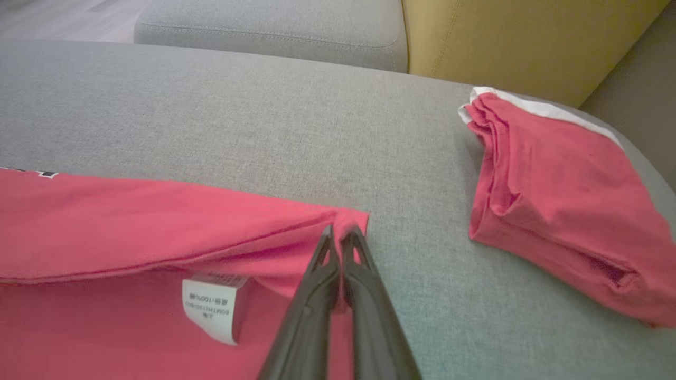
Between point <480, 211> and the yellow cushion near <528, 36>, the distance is 37.0 cm.
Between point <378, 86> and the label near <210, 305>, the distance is 29.1 cm.
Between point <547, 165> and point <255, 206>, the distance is 19.1 cm.
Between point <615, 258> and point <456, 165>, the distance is 12.2 cm.
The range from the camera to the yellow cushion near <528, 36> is 37.0 cm.
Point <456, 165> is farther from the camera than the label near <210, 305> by 11.0 cm.
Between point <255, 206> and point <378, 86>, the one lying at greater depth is point <378, 86>.
